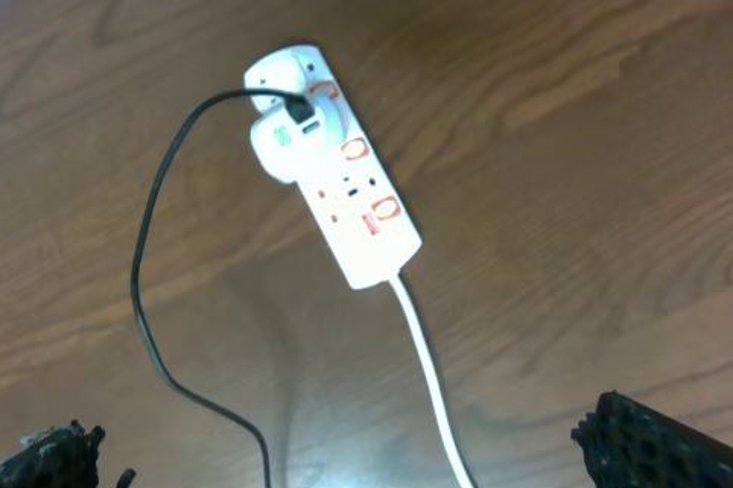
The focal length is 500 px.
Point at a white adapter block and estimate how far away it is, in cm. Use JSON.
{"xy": [329, 160], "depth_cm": 38.7}
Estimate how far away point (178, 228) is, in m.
0.44
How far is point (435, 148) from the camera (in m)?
0.41
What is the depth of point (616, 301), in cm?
37.8
